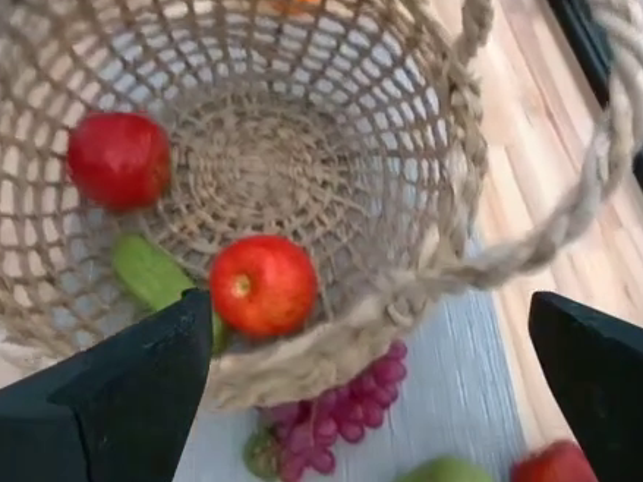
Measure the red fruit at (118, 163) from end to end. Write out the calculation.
Real size ≈ 7.5 cm
Edge pixels: (118, 113), (118, 211)
Size in pixels = 211 − 113 = 98 px
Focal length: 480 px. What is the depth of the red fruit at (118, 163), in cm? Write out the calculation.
Distance = focal length × real size / size in pixels = 480 × 7.5 / 98 = 36.7 cm
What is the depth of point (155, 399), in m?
0.076
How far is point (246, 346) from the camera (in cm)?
35.2
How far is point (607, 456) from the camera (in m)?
0.082
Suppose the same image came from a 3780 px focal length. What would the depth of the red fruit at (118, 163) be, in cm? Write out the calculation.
Distance = focal length × real size / size in pixels = 3780 × 7.5 / 98 = 289.3 cm
